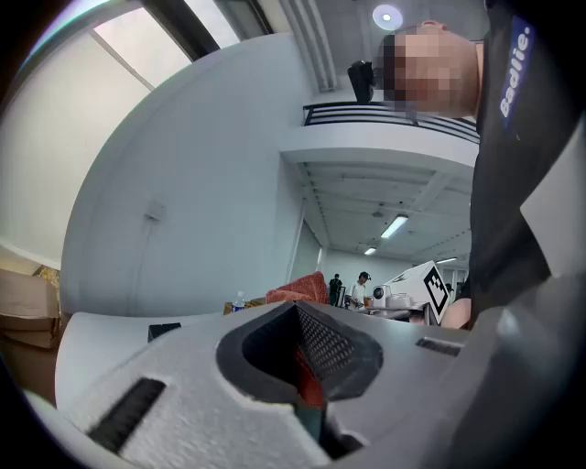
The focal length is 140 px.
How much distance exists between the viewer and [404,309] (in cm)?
13.9

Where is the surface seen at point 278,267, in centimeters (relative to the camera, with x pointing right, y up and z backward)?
(-19.2, -44.6, -178.5)

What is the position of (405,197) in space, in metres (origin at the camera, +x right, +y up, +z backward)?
(1.761, 0.581, -1.794)

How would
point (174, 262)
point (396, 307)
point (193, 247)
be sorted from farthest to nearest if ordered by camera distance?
point (193, 247), point (174, 262), point (396, 307)

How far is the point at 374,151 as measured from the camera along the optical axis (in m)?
1.076

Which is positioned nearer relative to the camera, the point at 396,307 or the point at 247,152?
the point at 396,307

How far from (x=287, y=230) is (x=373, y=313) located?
1739 mm

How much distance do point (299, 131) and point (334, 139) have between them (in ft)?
1.505

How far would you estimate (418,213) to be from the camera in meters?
1.938

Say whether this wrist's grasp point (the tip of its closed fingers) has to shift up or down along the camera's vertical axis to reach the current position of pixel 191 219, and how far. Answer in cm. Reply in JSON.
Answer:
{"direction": "up", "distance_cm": 13.8}

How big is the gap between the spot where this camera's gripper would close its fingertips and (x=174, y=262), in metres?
0.826

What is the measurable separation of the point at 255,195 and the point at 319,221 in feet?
7.463

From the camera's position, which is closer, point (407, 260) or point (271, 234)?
point (271, 234)

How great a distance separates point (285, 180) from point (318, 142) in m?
0.598

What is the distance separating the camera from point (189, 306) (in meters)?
0.681

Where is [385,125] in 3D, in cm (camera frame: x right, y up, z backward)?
(94.4, 110.6, -103.5)

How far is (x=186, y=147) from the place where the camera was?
571mm

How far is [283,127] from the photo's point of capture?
1429 millimetres

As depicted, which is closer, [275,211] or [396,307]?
[396,307]

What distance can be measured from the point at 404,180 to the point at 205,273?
2431mm

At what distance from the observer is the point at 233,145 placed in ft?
2.818

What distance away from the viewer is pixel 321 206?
282.2cm

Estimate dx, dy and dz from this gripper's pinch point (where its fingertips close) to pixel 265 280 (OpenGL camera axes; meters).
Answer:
(-0.321, -0.480, -1.408)

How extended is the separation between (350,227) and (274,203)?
2519 mm

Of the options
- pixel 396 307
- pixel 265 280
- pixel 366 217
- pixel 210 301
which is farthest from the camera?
pixel 366 217

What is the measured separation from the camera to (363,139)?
43.18 inches

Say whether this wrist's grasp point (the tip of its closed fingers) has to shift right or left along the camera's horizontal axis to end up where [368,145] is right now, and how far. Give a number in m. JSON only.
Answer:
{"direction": "right", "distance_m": 0.695}
